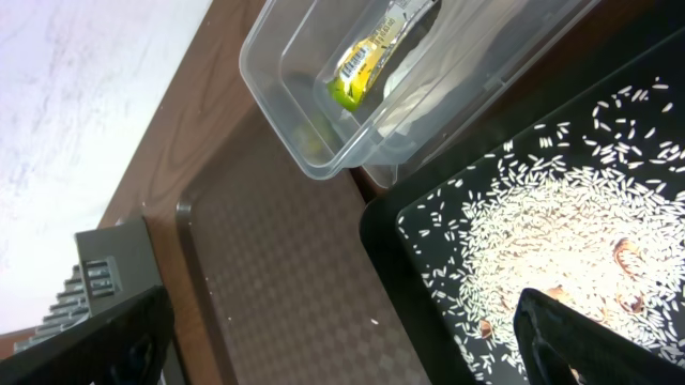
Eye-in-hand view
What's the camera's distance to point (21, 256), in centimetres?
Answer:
67.8 cm from the camera.
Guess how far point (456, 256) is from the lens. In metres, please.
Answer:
Approximately 0.259 m.
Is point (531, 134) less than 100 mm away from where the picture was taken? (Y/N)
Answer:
N
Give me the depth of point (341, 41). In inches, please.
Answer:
About 11.5 in.
